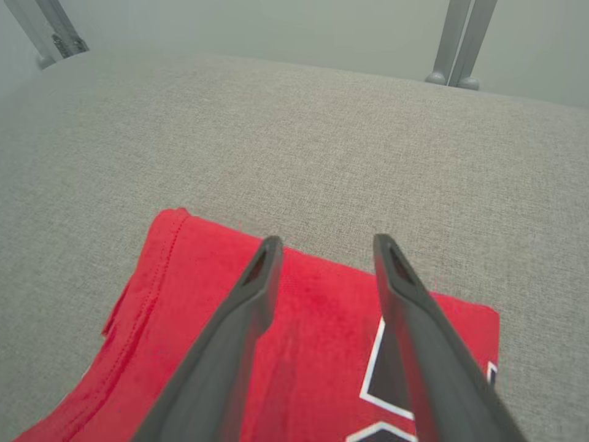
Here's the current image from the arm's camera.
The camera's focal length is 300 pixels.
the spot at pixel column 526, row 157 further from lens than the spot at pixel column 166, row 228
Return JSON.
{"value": true}
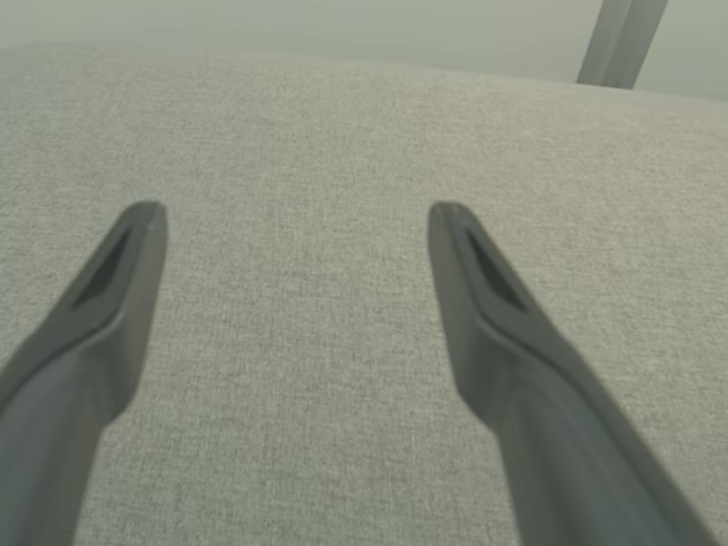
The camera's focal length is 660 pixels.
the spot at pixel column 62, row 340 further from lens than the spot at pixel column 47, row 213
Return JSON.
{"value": false}
